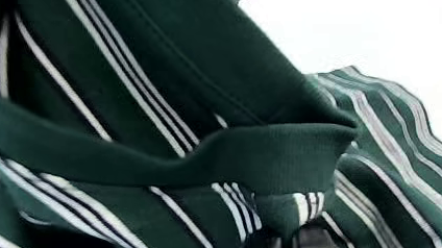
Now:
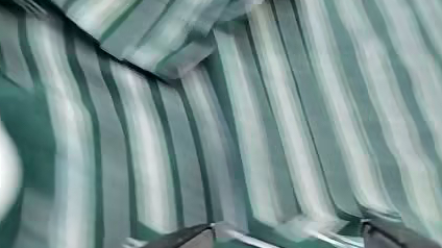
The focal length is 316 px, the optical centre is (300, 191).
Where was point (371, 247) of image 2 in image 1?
on the gripper
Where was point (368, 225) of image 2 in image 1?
on the gripper
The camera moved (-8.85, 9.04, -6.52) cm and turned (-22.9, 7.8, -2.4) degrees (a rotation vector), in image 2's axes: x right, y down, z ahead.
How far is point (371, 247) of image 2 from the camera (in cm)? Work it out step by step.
In image 1: it moves with the camera, so can't triangulate
Depth ~ 8.8 cm
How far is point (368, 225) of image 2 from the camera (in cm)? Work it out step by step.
In image 1: it moves with the camera, so can't triangulate
Depth ~ 9.2 cm
